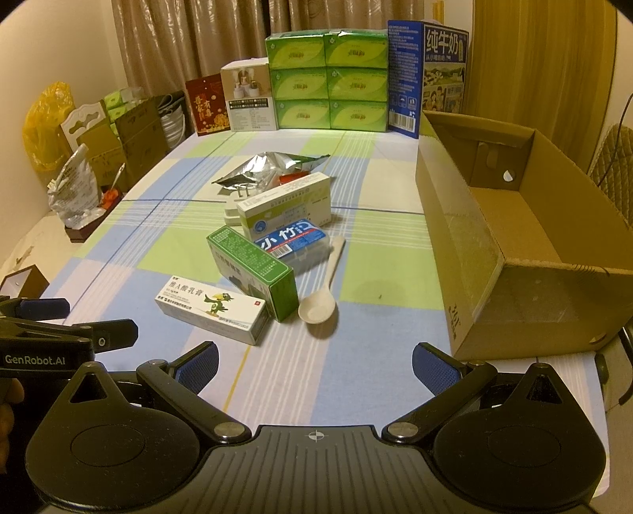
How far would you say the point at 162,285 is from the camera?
13.85 inches

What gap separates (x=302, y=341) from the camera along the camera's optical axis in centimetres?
28.5

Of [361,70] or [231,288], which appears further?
[361,70]

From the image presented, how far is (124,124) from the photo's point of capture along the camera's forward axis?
97.4cm

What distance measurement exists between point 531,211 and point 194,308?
20.90 inches

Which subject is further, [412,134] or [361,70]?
[412,134]

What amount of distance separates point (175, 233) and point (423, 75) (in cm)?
57.5

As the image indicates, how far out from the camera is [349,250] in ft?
1.226

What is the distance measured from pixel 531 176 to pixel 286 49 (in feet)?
1.844

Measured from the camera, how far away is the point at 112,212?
50.1 cm

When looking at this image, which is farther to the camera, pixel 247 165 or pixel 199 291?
pixel 247 165

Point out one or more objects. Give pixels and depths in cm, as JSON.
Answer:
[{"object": "green bird", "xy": [214, 308], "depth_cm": 28.4}, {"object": "green-topped medicine box", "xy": [255, 263], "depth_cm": 28.3}, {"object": "blue toothpick box", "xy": [294, 239], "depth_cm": 34.4}, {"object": "white-and-green box", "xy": [285, 199], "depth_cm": 34.7}, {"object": "blue milk carton", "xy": [424, 75], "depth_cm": 49.6}, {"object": "cream spoon", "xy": [318, 305], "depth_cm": 30.4}]

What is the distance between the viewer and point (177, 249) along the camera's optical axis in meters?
0.401

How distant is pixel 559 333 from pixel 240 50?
1764mm

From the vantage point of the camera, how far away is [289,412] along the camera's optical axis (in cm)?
23.5

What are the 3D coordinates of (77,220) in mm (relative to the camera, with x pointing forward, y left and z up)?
(922, 984, 220)

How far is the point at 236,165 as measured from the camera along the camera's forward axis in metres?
0.565

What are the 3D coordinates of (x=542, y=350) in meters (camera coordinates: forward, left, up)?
(0.229, -0.232, -0.078)
